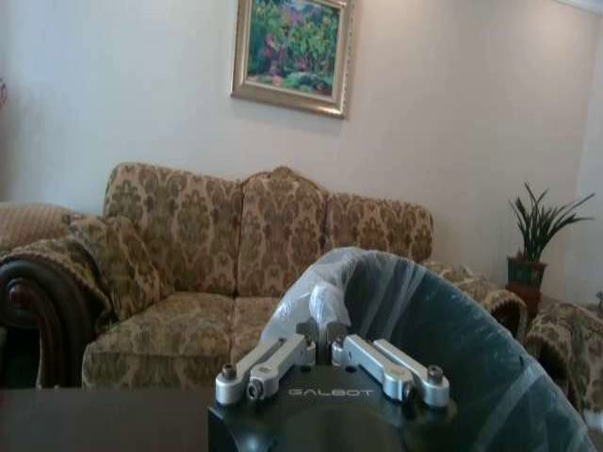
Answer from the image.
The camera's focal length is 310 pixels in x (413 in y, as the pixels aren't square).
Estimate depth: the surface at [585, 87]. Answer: It's about 266.1 centimeters away.
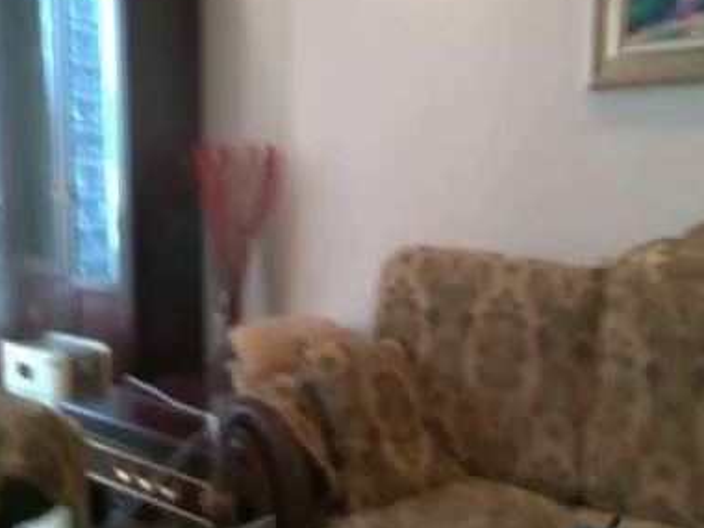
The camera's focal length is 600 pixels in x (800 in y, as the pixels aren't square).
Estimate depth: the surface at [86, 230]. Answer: It's about 292.8 centimeters away.
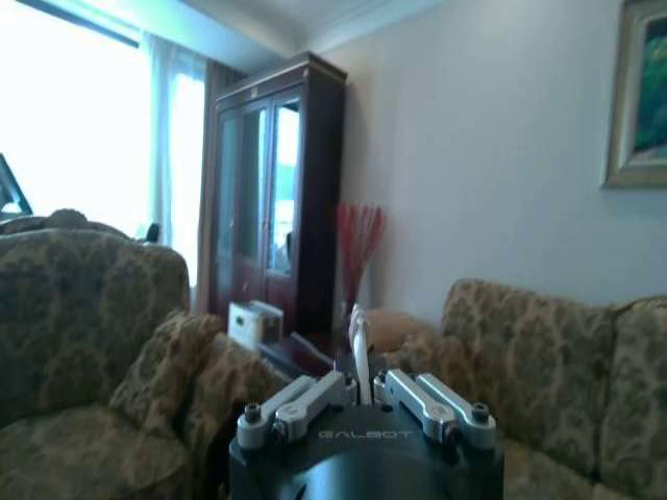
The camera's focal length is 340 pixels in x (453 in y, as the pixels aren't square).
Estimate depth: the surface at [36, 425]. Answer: It's about 123.7 centimeters away.
